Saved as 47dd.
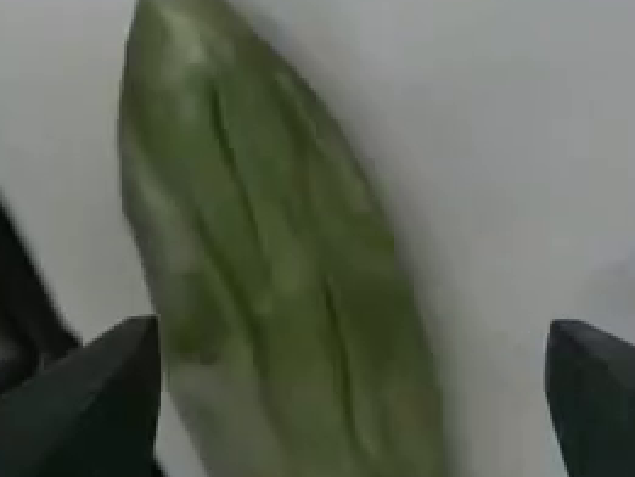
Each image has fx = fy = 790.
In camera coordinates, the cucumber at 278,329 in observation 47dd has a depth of 118 mm.
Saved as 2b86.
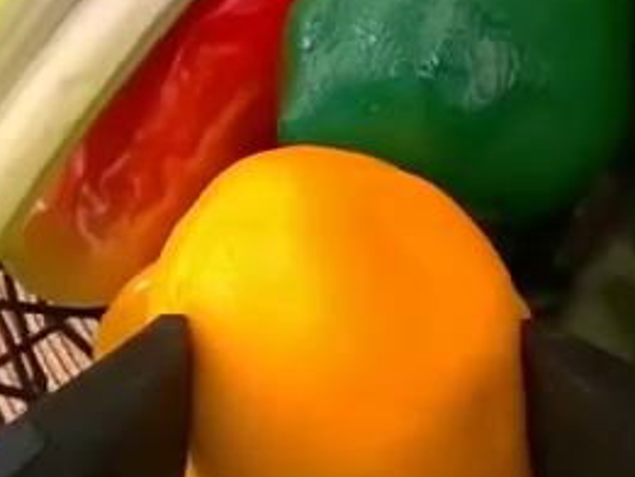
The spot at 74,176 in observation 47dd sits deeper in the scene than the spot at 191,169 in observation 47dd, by 30 mm.
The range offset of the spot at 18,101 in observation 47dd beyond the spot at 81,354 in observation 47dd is 46 mm.
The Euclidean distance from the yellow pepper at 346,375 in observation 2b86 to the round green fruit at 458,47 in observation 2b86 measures 68 mm.
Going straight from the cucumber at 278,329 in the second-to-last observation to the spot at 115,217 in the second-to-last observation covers 44 mm.
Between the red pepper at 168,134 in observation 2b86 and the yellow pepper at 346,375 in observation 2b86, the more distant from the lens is the red pepper.
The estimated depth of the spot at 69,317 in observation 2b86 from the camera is 225 mm.
